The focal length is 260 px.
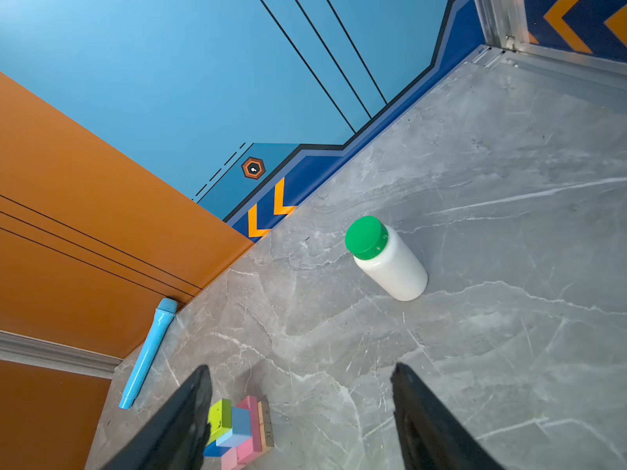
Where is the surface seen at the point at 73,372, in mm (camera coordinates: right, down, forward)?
(-675, 363, 720)

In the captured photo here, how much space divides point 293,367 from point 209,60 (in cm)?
44.0

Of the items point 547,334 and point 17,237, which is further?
point 17,237

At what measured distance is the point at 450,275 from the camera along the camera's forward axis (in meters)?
0.297

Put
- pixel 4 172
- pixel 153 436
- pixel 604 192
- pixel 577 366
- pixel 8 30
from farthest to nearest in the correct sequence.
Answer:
pixel 4 172
pixel 8 30
pixel 604 192
pixel 577 366
pixel 153 436

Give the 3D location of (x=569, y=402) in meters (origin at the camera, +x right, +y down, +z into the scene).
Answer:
(0.186, 0.114, 0.204)

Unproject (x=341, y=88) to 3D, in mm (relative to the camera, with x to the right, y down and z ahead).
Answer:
(47, -240, 457)

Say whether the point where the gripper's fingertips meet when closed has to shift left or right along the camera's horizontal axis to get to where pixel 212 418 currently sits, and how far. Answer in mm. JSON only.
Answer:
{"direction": "left", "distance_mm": 115}

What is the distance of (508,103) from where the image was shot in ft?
1.148

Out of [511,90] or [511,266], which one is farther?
[511,90]

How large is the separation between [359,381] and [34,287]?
731 millimetres

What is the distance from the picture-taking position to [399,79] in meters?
0.470

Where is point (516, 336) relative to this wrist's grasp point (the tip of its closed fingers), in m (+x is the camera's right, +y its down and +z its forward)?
(0.180, 0.034, 0.144)

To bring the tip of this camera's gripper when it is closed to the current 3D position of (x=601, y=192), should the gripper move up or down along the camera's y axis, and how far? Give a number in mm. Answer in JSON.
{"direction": "up", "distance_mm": 84}

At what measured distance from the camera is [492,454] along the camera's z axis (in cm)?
21.6

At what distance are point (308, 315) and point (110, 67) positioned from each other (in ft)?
1.465

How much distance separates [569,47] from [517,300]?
372 millimetres

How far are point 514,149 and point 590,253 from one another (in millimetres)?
136

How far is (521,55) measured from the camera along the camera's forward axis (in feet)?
1.281

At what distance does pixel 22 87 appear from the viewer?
0.355 meters

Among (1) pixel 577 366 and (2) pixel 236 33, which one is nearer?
(1) pixel 577 366

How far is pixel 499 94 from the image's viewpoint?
365 mm

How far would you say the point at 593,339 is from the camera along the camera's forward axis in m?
0.211

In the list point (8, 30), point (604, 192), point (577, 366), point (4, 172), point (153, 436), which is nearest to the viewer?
point (153, 436)

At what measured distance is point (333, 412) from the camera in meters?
0.307

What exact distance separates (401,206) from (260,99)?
0.936 feet

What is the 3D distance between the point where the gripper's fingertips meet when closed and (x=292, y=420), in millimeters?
293
